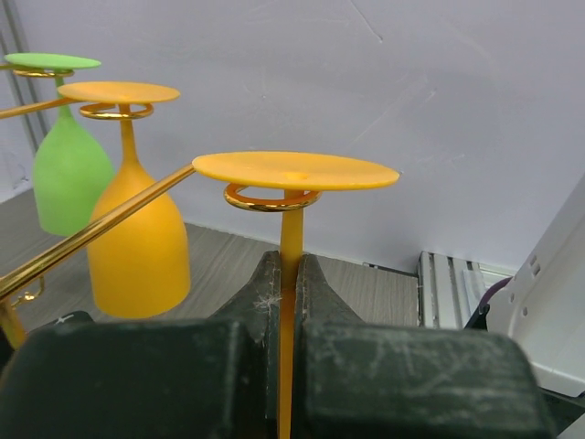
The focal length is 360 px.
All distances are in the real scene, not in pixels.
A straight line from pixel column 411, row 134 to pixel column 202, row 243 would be 35.2 cm long.
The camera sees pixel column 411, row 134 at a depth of 50.1 cm.
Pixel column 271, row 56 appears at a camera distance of 49.9 cm.
